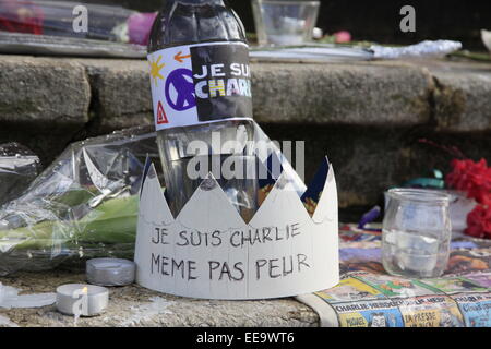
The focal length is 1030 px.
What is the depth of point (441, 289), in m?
0.866
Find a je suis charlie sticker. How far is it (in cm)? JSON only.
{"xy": [201, 84], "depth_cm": 84.7}
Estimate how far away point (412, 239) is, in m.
0.914
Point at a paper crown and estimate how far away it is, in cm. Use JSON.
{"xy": [237, 243], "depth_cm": 81.4}
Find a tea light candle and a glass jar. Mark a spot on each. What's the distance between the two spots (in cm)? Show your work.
Tea light candle: pixel (82, 299), depth ≈ 78.3 cm
Glass jar: pixel (416, 232), depth ≈ 91.5 cm
Offset in the image plane ≈ 28.0 cm
Depth offset = 91.5 - 78.3 = 13.2 cm
Total distance = √(offset in the image plane² + depth offset²) = √(28.0² + 13.2²) = 31.0 cm
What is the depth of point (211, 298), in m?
0.820
